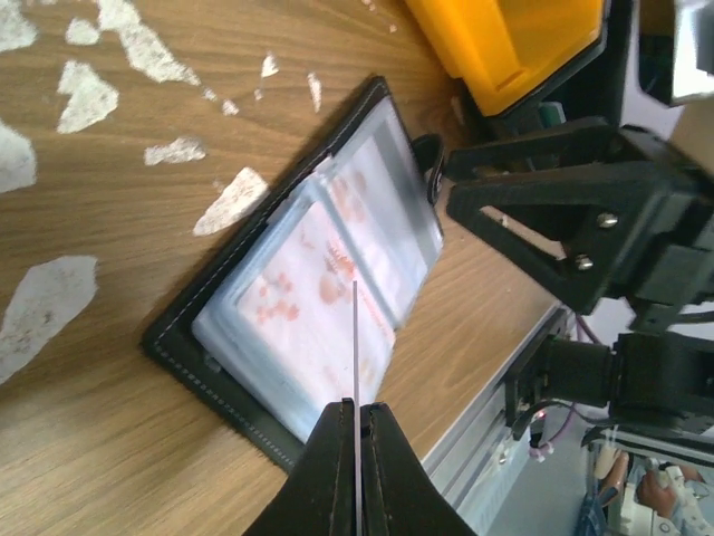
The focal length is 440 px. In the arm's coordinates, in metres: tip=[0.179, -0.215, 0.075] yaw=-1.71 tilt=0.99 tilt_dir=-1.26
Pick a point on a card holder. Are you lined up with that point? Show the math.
Card holder: at (170, 343)
Where the gripper would land, going straight down: (189, 378)
Offset right in the image: about -0.006 m
Offset up in the image: about 0.012 m
Image right, in the arm's axes = (cos(yaw), sin(yaw)) = (cos(-1.71), sin(-1.71)) = (-0.139, -0.990)
Image up, in the arm's axes = (-sin(yaw), cos(yaw)) = (0.990, -0.139)
Move = offset right * image right + offset up * image up = -0.006 * (-0.139, -0.990) + 0.012 * (0.990, -0.139) = (0.013, 0.004) m
Target = tip + move = (0.179, -0.215) + (0.013, 0.004) = (0.192, -0.211) m
Distance to move = sqrt(0.013^2 + 0.004^2) = 0.014 m
Lined up (within 0.02 m)? 0.014 < 0.02, so yes
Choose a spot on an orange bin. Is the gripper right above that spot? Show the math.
Orange bin: at (504, 45)
Where the gripper would land, going straight down: (189, 378)
Offset right in the image: about 0.152 m
Offset up in the image: about 0.138 m
Image right, in the arm's axes = (cos(yaw), sin(yaw)) = (cos(-1.71), sin(-1.71)) = (-0.139, -0.990)
Image up, in the arm's axes = (-sin(yaw), cos(yaw)) = (0.990, -0.139)
Move = offset right * image right + offset up * image up = 0.152 * (-0.139, -0.990) + 0.138 * (0.990, -0.139) = (0.115, -0.170) m
Target = tip + move = (0.179, -0.215) + (0.115, -0.170) = (0.294, -0.385) m
Distance to move = sqrt(0.115^2 + (-0.170)^2) = 0.205 m
Lined up (within 0.02 m)? 0.205 >= 0.02, so no
